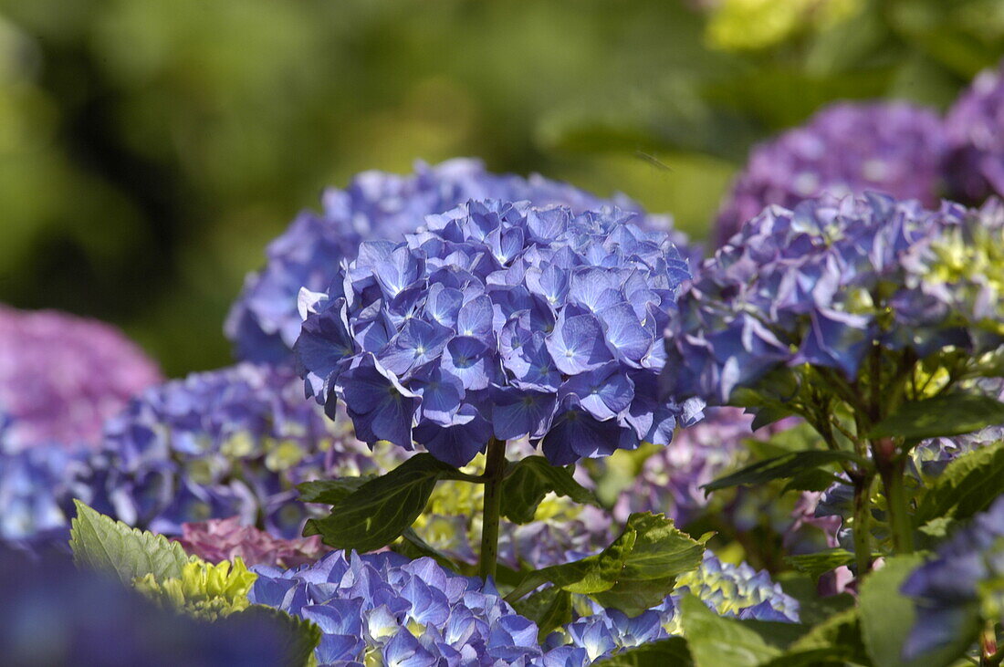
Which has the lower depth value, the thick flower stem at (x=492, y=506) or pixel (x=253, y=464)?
The nearer one is the thick flower stem at (x=492, y=506).
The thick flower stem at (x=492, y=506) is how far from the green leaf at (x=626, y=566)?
60 mm
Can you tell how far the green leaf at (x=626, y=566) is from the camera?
Roughly 785 mm.
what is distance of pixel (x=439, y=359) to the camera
It's roughly 742 mm from the lens.
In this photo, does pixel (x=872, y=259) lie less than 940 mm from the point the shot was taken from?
yes
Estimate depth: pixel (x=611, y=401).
Approximately 749 mm.
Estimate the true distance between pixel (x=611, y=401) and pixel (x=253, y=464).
Straight line: 322 mm.
